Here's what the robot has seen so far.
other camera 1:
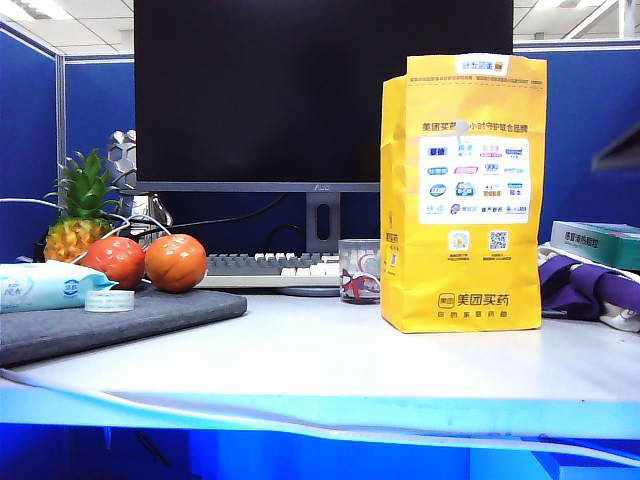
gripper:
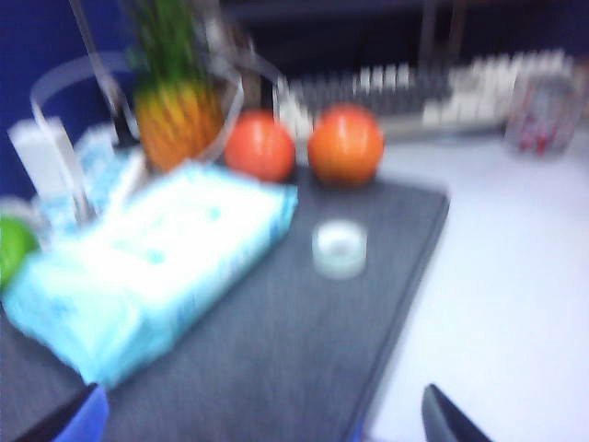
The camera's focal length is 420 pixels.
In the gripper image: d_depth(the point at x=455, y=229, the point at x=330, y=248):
3 in
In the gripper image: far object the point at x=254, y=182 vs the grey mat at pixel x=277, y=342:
the point at x=254, y=182
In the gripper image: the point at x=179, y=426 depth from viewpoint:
9 in
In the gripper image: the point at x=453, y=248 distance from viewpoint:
15 in
